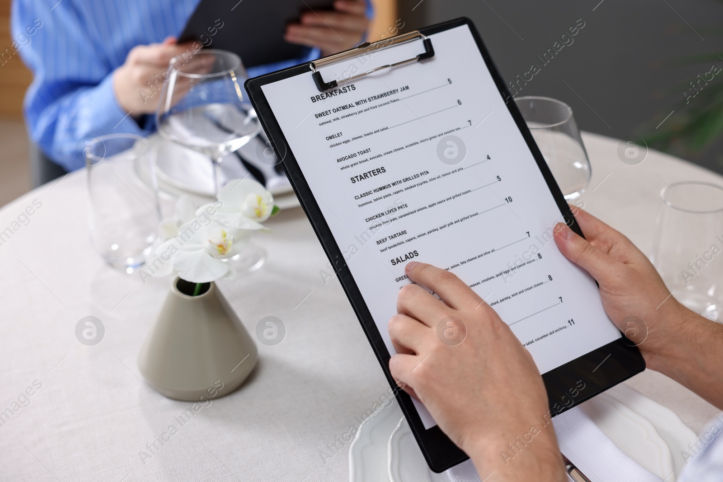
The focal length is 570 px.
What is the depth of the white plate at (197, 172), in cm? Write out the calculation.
Edge pixels: (155, 171), (290, 184)
Actual size ≈ 22.1 cm
Size in the image = √((290 - 155)² + (184 - 171)²) = 136 px
Depth = focal length · actual size / size in the image = 570 · 22.1 / 136 = 92.6 cm
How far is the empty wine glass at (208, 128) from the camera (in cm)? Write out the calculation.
Edge pixels: (215, 50), (215, 193)
Actual size ≈ 21.9 cm
Size in the image = 193 - 50 = 143 px
Depth = focal length · actual size / size in the image = 570 · 21.9 / 143 = 87.3 cm
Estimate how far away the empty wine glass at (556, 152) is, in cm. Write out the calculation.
Edge pixels: (529, 96), (580, 195)
Actual size ≈ 14.1 cm
Size in the image = √((580 - 529)² + (195 - 96)²) = 111 px
Depth = focal length · actual size / size in the image = 570 · 14.1 / 111 = 72.4 cm
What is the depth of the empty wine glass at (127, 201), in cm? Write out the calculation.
Edge pixels: (115, 133), (125, 269)
Actual size ≈ 19.9 cm
Size in the image = √((125 - 115)² + (269 - 133)²) = 136 px
Depth = focal length · actual size / size in the image = 570 · 19.9 / 136 = 83.4 cm
